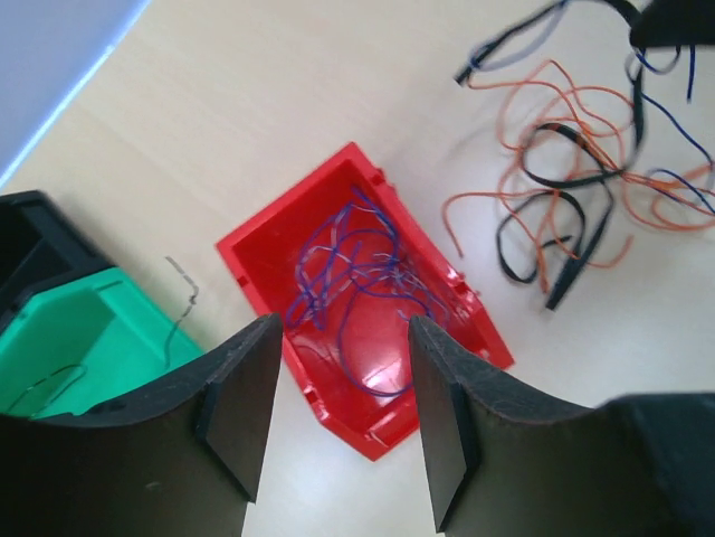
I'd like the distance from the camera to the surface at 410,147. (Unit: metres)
0.365 m

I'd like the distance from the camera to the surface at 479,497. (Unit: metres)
0.066 m

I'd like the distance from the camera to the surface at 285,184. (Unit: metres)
0.381 m

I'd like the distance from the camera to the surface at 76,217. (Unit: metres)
0.418 m

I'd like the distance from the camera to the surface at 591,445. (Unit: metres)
0.038 m

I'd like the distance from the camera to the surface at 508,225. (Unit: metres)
0.337 m

